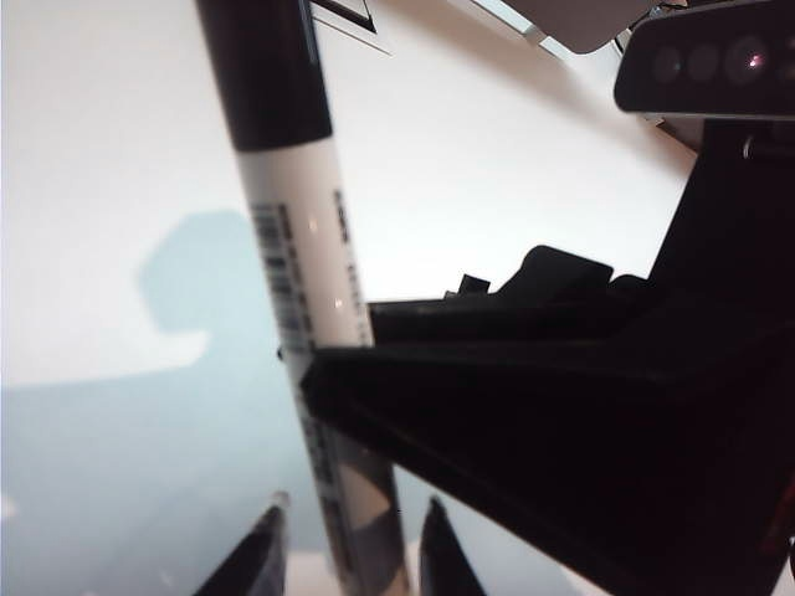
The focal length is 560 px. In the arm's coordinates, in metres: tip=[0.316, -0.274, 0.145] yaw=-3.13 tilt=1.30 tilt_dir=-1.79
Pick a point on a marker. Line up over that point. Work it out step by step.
Marker: pixel (261, 40)
Spot straight below the gripper: (352, 525)
Gap right in the picture ~ -0.050 m
Gap up in the picture ~ 0.032 m
Picture right, in the arm's axes = (cos(yaw), sin(yaw)) = (cos(-3.13), sin(-3.13)) = (-1.000, -0.012)
Picture up, in the arm's axes = (-sin(yaw), cos(yaw)) = (0.012, -1.000)
Move = gap right * picture right + gap up * picture up = -0.050 * (-1.000, -0.012) + 0.032 * (0.012, -1.000) = (0.050, -0.031) m
Target = tip + move = (0.316, -0.274) + (0.050, -0.031) = (0.366, -0.305) m
Distance to move = sqrt(0.050**2 + (-0.031)**2) = 0.059 m
Lined up before the move (within 0.02 m)? 0.059 >= 0.02, so no
